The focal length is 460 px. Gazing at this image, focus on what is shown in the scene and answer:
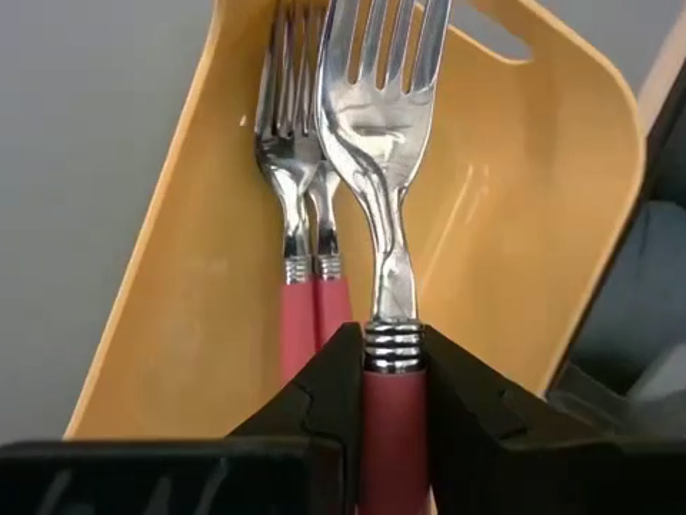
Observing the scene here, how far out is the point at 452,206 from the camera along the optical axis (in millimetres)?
216

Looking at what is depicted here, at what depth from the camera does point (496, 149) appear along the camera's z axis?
0.20 meters

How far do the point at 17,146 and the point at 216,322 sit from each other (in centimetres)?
9.7

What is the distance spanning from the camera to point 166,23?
17.0 cm

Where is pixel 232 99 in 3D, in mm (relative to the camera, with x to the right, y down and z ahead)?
(-40, -58, 169)

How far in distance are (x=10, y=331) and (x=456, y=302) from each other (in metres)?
0.18

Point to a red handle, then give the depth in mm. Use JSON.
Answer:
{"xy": [393, 429], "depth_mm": 81}

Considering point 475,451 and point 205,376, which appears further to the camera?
point 205,376

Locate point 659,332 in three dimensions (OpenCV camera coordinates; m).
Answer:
(0.323, 0.077, 0.467)

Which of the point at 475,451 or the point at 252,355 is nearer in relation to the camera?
the point at 475,451

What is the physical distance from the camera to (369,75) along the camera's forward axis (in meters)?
0.10

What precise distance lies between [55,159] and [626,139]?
0.646ft

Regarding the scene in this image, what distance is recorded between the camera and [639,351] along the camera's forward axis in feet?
1.54

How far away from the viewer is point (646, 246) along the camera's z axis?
461 mm

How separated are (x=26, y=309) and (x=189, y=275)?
0.203 feet

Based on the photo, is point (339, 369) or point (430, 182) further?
point (430, 182)

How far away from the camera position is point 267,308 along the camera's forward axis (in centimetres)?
20.5

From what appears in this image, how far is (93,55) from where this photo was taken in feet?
0.54
